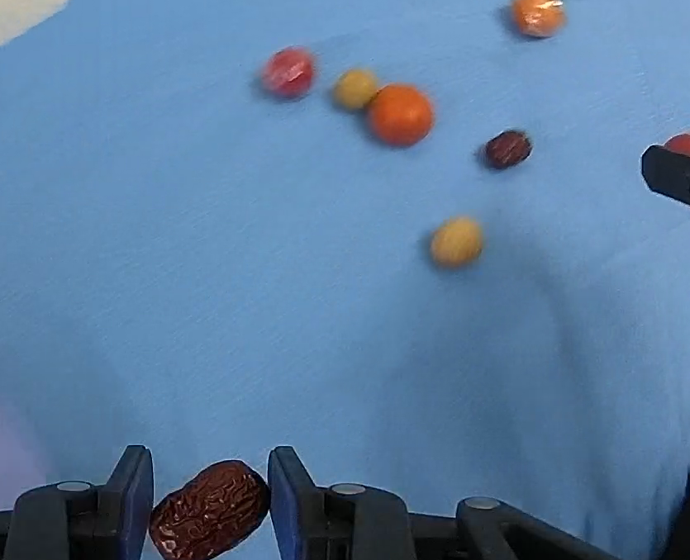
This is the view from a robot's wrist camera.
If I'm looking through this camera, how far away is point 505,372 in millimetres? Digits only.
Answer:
302
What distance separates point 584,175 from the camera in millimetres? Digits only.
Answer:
373
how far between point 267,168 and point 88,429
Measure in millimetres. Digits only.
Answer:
174
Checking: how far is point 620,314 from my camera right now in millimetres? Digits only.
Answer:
328
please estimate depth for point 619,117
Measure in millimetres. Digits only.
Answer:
406
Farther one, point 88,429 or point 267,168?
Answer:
point 267,168
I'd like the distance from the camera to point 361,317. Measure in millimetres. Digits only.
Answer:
306
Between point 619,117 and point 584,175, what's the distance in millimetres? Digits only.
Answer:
76
